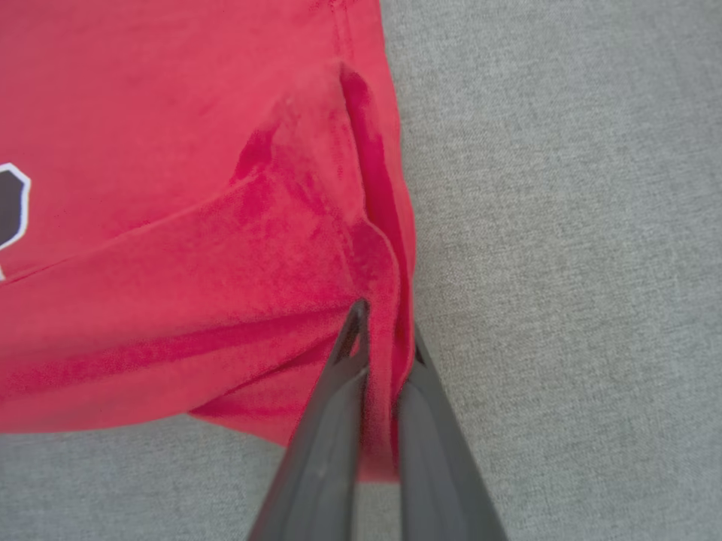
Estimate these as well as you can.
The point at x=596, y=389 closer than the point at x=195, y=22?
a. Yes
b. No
a. Yes
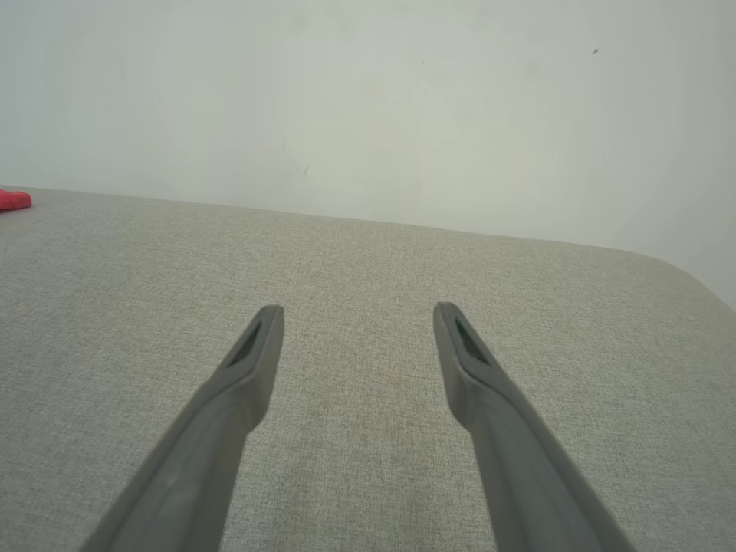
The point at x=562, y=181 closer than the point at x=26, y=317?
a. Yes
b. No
b. No
